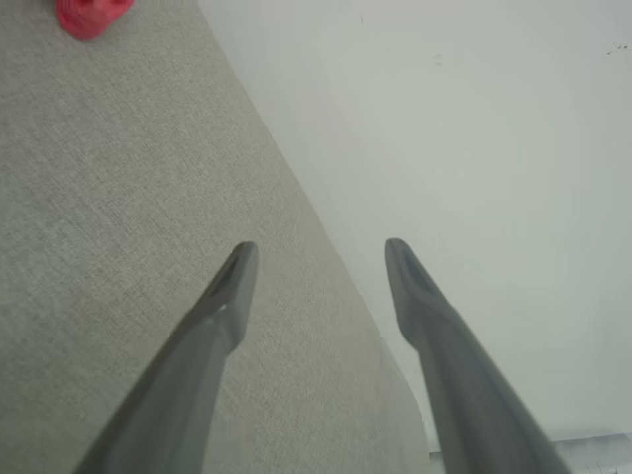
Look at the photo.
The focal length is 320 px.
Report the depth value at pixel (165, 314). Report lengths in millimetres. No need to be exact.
Around 199 mm.

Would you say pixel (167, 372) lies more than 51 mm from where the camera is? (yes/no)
Yes.

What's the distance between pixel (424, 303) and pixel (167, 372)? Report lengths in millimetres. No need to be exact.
Around 57 mm.

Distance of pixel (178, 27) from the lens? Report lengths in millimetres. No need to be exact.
Around 300 mm.

